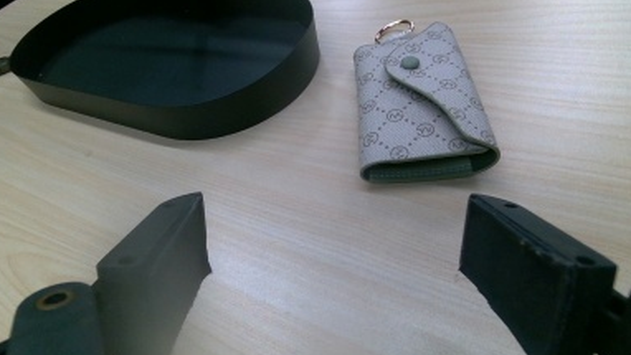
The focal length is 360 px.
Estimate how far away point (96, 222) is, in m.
0.21
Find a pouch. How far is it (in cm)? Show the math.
Position in the image: (418, 101)
Edge pixels: (359, 107), (478, 98)
Size in pixels = √((478 − 359)² + (107 − 98)²) = 119 px
Real size ≈ 6.0 cm
Distance from the camera = focal length × real size ÷ size in pixels = 360 × 6.0 ÷ 119 = 18.2 cm
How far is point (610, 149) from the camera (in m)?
0.17
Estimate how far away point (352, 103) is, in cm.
23.2
